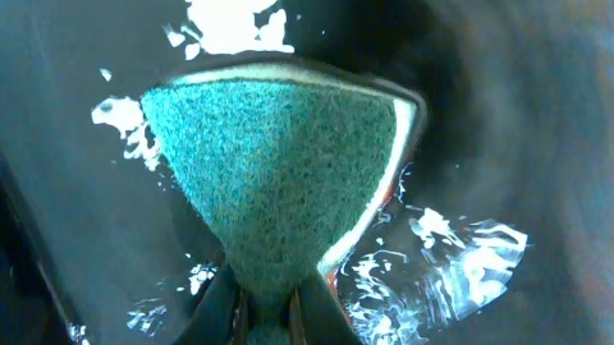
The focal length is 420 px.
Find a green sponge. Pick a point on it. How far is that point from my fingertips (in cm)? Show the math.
Where the fingertips would meet: pixel (265, 275), depth ≈ 9.5 cm
Green sponge: pixel (283, 138), depth ≈ 7.2 cm
Forward = object depth - fingertip depth = 7.2 - 9.5 = -2.3 cm
Right of the fingertips ≈ 0.3 cm
Down from the fingertips ≈ -3.2 cm
Straight-line distance = sqrt(forward^2 + right^2 + down^2) = sqrt((-2.3)^2 + 0.3^2 + (-3.2)^2) = 4.0 cm
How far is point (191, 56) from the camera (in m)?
0.087
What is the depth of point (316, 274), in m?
0.075
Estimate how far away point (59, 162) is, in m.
0.105
